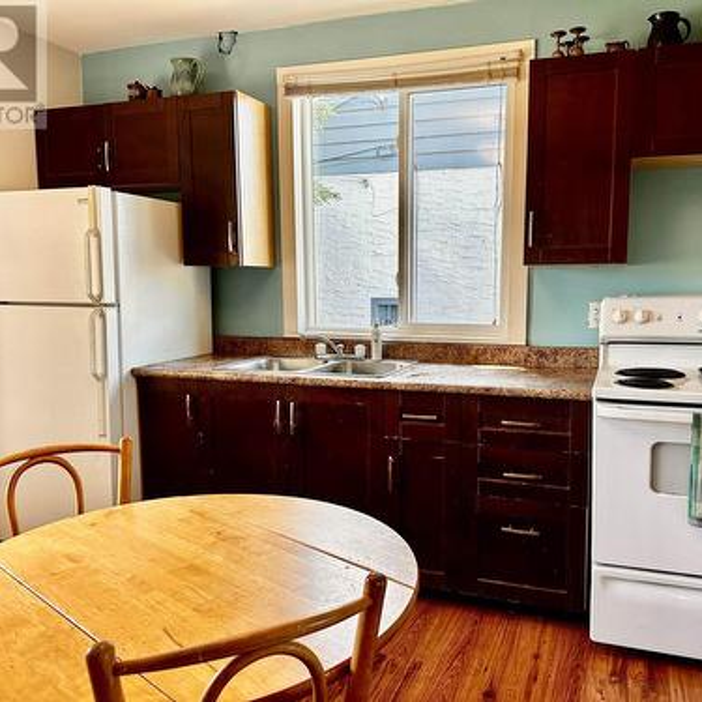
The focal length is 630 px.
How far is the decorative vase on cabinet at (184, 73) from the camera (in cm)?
313.9
